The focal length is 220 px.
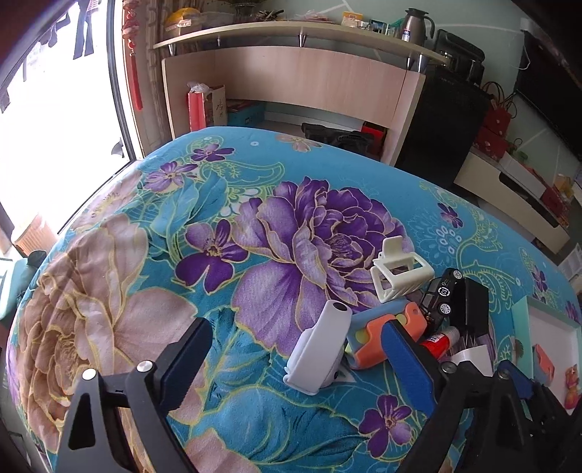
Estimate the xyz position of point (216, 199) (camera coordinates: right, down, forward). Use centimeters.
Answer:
(-8.8, -6.4, 23.3)

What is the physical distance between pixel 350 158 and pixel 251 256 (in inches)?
9.26

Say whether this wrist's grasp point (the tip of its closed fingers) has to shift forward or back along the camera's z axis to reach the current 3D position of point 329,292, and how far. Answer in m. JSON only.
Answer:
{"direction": "forward", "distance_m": 0.051}

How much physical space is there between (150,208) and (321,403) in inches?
9.92

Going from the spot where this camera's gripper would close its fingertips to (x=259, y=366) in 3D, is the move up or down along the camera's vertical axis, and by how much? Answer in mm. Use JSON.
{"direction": "down", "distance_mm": 42}

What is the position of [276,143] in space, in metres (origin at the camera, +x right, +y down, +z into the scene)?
(-0.029, -0.181, 0.324)

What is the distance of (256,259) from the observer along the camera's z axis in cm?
19.3

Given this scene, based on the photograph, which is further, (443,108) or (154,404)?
(443,108)

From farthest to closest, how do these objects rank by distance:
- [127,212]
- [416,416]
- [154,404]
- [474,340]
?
[127,212], [474,340], [416,416], [154,404]

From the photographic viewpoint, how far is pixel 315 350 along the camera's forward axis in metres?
0.112

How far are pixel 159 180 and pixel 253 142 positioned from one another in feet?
0.531

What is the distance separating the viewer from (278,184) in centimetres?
26.1

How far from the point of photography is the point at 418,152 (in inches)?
37.71

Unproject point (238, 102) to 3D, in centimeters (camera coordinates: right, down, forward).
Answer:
(-37.8, -101.7, 118.8)

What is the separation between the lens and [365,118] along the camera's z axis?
1077 millimetres

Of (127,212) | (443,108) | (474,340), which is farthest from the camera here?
(443,108)

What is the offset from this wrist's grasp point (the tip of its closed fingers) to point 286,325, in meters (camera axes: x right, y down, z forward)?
(-0.006, 0.017, 0.031)

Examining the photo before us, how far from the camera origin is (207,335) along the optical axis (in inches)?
3.87

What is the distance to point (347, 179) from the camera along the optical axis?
0.282m

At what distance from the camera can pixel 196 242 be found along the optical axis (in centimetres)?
18.9

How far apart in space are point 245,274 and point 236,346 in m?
0.061

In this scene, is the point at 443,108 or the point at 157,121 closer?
the point at 443,108

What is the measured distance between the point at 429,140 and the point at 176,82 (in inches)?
54.91

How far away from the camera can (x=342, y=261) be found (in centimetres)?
20.2

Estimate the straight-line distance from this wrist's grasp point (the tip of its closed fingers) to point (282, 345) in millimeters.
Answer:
37

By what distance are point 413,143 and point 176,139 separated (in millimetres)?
1094

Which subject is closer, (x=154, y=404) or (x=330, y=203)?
(x=154, y=404)
